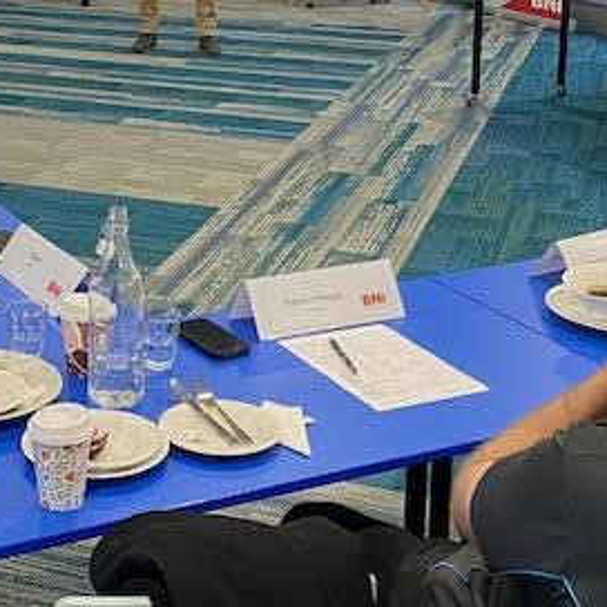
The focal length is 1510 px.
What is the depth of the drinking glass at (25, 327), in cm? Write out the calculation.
Edge pixels: (28, 300), (28, 354)
True span ≈ 8.5 cm
Span in pixels = 354 − 300 = 54 px
Depth = focal length × true span ÷ span in pixels = 1510 × 8.5 ÷ 54 = 237.7 cm
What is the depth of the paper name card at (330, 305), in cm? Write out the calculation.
Edge pixels: (234, 316), (400, 291)
True span ≈ 28.0 cm
Span in pixels = √((400 − 234)² + (316 − 291)²) = 168 px
Depth = focal length × true span ÷ span in pixels = 1510 × 28.0 ÷ 168 = 251.7 cm
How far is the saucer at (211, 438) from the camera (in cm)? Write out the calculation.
Edge pixels: (162, 430), (274, 424)
True span ≈ 15.5 cm
Span in pixels = √((274 − 162)² + (430 − 424)²) = 112 px
Depth = focal length × true span ÷ span in pixels = 1510 × 15.5 ÷ 112 = 209.0 cm
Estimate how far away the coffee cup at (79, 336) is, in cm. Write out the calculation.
Edge pixels: (84, 291), (84, 374)
True span ≈ 12.8 cm
Span in pixels = 374 − 291 = 83 px
Depth = focal length × true span ÷ span in pixels = 1510 × 12.8 ÷ 83 = 232.9 cm
